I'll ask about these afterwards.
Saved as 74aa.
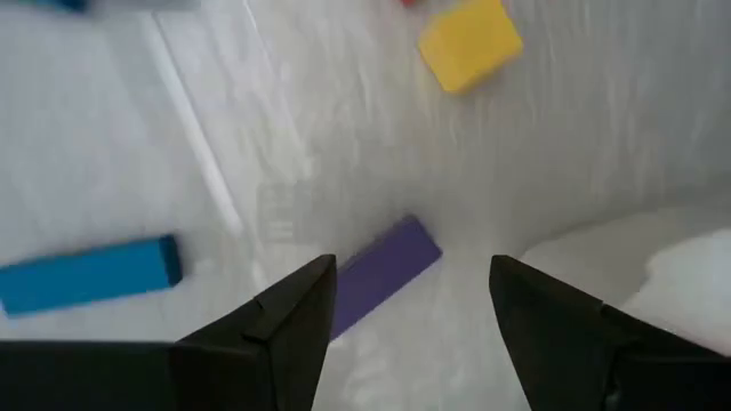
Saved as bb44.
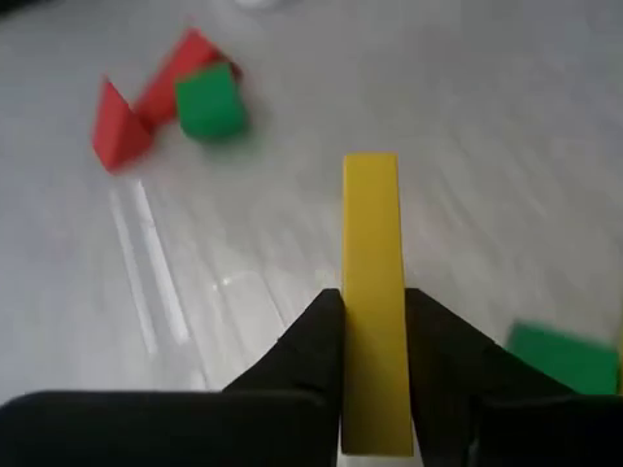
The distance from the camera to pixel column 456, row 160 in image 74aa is 0.19 m.
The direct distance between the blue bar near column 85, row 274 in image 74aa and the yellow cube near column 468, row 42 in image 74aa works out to 0.20 m.
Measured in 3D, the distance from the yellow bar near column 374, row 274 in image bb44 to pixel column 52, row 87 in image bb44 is 0.28 m.
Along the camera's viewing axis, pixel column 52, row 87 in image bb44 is 0.28 m out.
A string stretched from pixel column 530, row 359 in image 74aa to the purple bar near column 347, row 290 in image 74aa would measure 0.11 m.
